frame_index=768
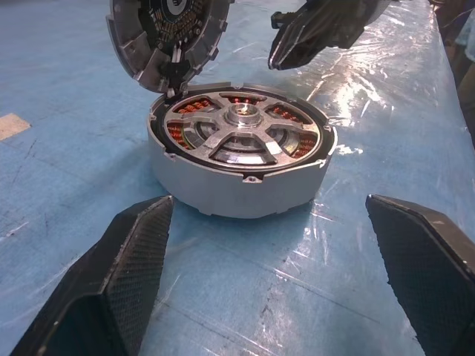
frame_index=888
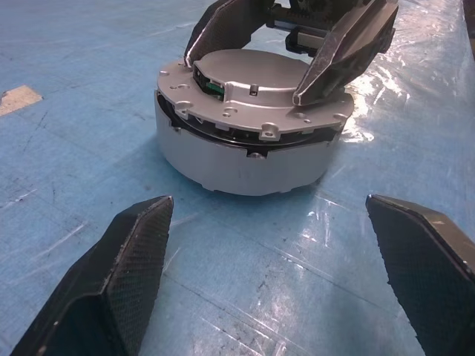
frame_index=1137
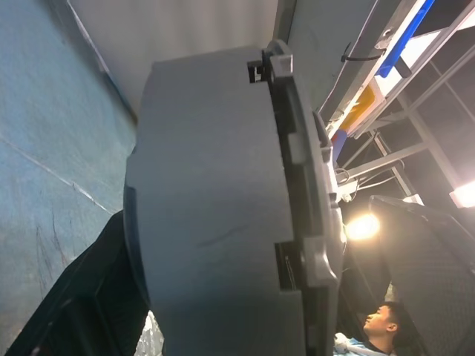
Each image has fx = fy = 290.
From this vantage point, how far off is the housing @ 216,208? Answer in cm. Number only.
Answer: 5.9
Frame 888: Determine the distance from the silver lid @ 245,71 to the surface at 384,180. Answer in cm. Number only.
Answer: 9.7
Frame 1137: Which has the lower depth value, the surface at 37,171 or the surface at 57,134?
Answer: surface at 37,171
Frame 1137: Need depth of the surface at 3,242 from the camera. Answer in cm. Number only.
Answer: 16.4
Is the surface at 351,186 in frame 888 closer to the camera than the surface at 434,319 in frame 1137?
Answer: no
